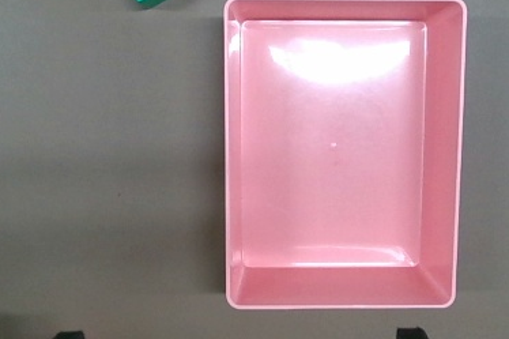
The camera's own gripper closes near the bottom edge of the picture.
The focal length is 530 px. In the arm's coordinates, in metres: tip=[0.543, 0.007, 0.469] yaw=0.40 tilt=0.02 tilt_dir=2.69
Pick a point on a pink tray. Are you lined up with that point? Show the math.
Pink tray: at (451, 158)
Going straight down, the gripper lands at: (270, 156)
Error right in the picture ≈ 0.191 m
Error up in the picture ≈ 0.005 m
Picture right, in the arm's axes = (cos(yaw), sin(yaw)) = (cos(0.40), sin(0.40)) = (0.921, 0.389)
Picture up, in the arm's axes = (-sin(yaw), cos(yaw)) = (-0.389, 0.921)
Move = error right · picture right + error up · picture up = 0.191 · (0.921, 0.389) + 0.005 · (-0.389, 0.921) = (0.174, 0.079) m
Goal = tip + move = (0.543, 0.007) + (0.174, 0.079) = (0.717, 0.086) m
Length of the move = √(0.174² + 0.079²) = 0.191 m
Lined up (within 0.02 m)? 0.191 ≥ 0.02, so no
